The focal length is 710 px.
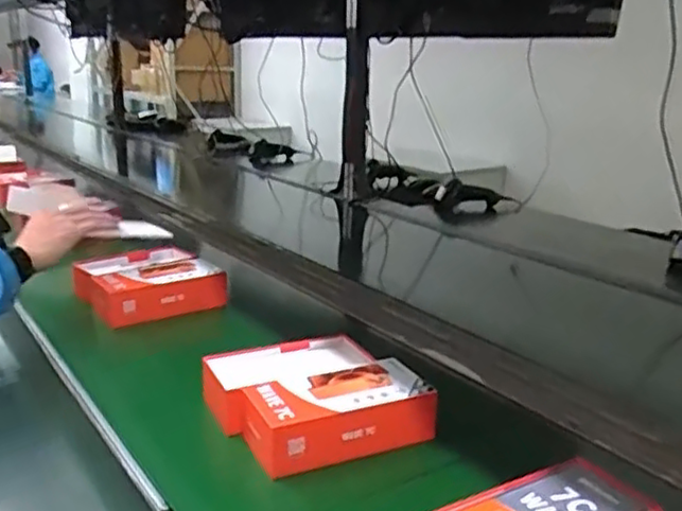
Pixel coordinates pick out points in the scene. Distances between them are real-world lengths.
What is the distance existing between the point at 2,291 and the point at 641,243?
1219 millimetres

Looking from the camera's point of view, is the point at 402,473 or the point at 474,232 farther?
the point at 474,232

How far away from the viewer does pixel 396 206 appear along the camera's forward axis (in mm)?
1974

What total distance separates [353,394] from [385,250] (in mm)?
1291

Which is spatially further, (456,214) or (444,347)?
(456,214)

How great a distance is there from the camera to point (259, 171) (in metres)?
2.628

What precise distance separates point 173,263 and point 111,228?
0.146 meters

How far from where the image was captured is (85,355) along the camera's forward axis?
992 millimetres

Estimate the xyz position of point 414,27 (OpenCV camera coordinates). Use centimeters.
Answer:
(17.2, -53.6, 165.1)

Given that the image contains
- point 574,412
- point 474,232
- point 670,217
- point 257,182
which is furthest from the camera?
point 257,182

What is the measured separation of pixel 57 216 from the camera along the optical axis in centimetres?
101.1

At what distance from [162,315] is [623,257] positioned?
979 mm

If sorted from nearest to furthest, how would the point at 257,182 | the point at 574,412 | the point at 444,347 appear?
the point at 574,412 → the point at 444,347 → the point at 257,182

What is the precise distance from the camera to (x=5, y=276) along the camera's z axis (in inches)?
33.56

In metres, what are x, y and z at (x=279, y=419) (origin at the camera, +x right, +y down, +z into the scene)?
(-0.057, 0.153, 0.661)

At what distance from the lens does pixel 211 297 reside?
1.085 metres

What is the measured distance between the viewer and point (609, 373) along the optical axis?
1.346 metres

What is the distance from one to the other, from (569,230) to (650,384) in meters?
0.417

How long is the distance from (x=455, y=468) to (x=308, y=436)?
15.0 cm

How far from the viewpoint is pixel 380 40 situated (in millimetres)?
1724

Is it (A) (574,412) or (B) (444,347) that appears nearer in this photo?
(A) (574,412)

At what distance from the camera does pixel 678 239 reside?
4.550ft

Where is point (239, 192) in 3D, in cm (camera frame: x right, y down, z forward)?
(-39.4, -24.5, 274.4)
